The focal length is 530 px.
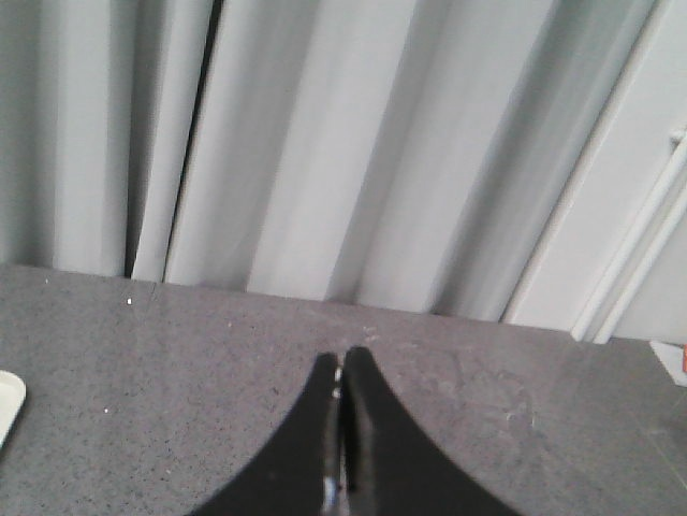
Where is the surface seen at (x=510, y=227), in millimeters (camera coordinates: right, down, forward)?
(257, -27, 800)

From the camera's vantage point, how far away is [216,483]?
501 mm

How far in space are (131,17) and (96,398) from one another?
412 mm

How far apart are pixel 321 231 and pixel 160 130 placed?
251 millimetres

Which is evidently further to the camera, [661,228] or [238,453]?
[661,228]

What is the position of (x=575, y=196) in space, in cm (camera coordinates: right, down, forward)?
(33.6, -7.0, 75.9)

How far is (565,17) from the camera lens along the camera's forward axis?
25.82 inches

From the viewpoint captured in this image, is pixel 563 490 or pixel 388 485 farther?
pixel 563 490

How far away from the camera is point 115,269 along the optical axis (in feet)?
2.400

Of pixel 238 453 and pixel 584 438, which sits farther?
pixel 584 438

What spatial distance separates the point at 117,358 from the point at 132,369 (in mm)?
25

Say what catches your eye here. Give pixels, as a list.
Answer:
- plate (9,403)

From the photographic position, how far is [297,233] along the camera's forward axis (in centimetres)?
76.5

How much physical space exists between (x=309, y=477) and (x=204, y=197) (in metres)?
0.649

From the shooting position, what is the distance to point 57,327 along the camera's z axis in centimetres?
62.5

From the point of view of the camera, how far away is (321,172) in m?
0.718

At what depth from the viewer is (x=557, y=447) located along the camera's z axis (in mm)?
648

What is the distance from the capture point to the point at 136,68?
0.628m
